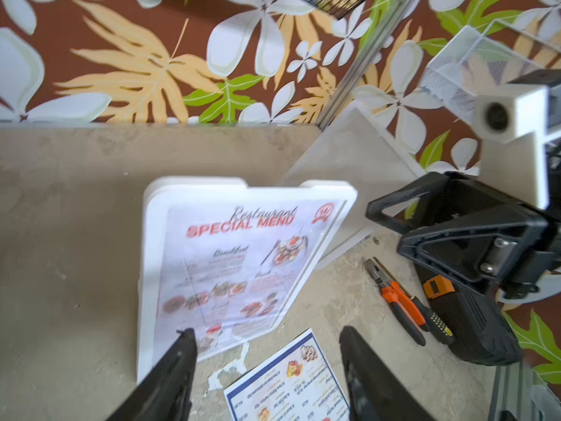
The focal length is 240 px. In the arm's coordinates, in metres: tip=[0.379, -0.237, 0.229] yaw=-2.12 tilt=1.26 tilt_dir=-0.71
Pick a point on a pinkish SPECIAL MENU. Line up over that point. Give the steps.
Pinkish SPECIAL MENU: at (238, 262)
Where the gripper would land: (177, 403)
Error right in the image ≈ 0.001 m
Error up in the image ≈ 0.069 m
Image right, in the arm's axes = (cos(yaw), sin(yaw)) = (cos(-2.12), sin(-2.12)) = (-0.522, -0.853)
Image up, in the arm's axes = (-sin(yaw), cos(yaw)) = (0.853, -0.522)
Move = error right × image right + error up × image up = 0.001 × (-0.522, -0.853) + 0.069 × (0.853, -0.522) = (0.058, -0.037) m
Target = tip + move = (0.379, -0.237) + (0.058, -0.037) = (0.437, -0.274) m
Distance to move = √(0.058² + (-0.037)²) = 0.069 m
Lined up to begin with (within 0.02 m)? 0.069 ≥ 0.02, so no
